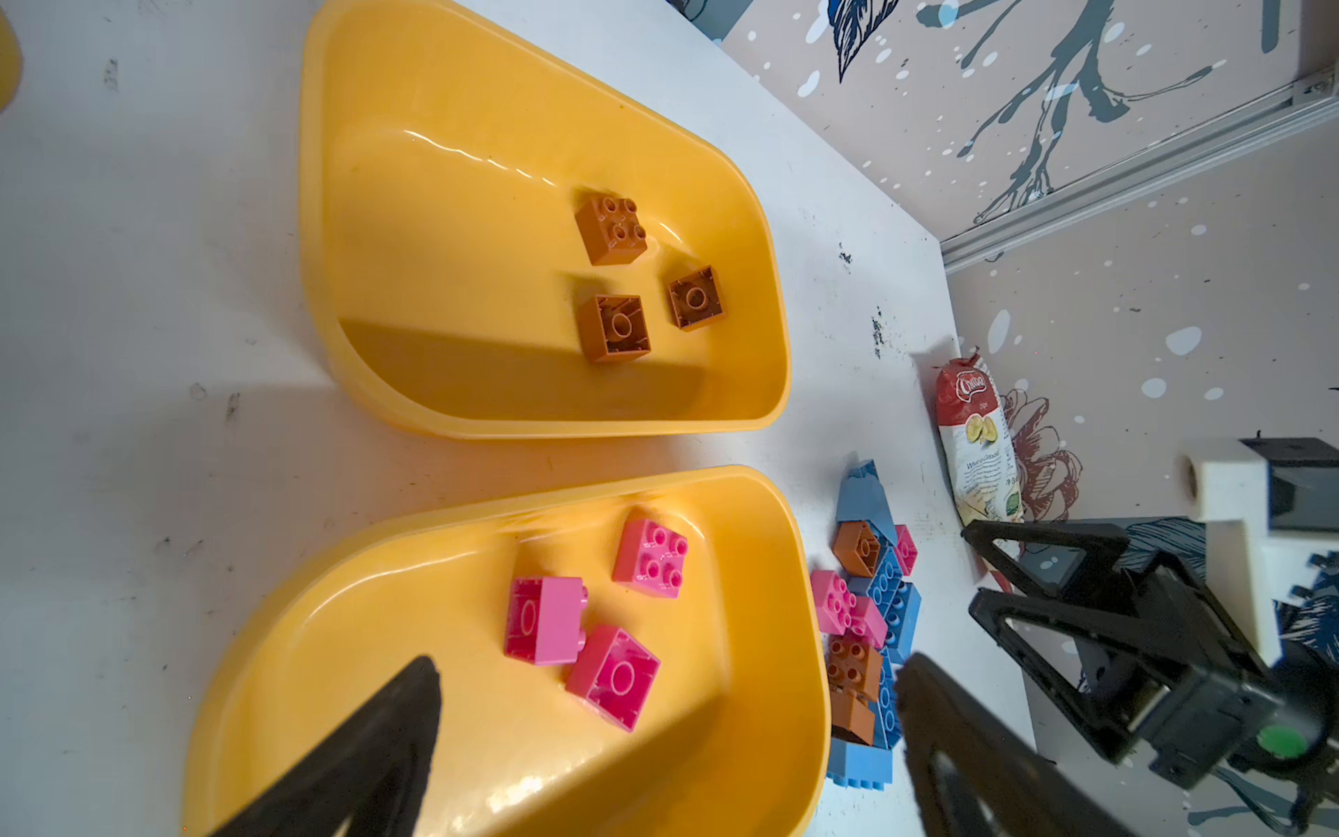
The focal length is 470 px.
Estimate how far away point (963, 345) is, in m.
0.793
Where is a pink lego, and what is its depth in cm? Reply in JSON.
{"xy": [611, 678], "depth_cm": 21.4}
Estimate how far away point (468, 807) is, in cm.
18.9
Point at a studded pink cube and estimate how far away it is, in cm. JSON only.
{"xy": [653, 547], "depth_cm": 25.0}
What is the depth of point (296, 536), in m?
0.173
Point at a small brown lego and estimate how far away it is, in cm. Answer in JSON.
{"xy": [611, 321], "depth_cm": 25.8}
